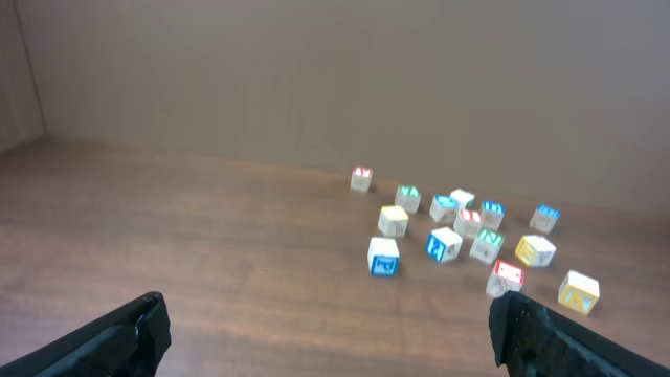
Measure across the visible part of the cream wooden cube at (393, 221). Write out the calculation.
Real size ≈ 3.8 cm
Endpoints: (379, 221), (407, 221)
Apparent size = 407 - 379 = 28 px
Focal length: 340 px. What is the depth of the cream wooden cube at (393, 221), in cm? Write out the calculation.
Distance = focal length * real size / apparent size = 340 * 3.8 / 28 = 46.1 cm
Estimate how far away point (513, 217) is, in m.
0.570
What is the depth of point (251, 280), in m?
0.360
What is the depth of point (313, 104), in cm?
59.0
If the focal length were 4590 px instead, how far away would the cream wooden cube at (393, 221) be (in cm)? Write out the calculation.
Distance = focal length * real size / apparent size = 4590 * 3.8 / 28 = 622.9 cm
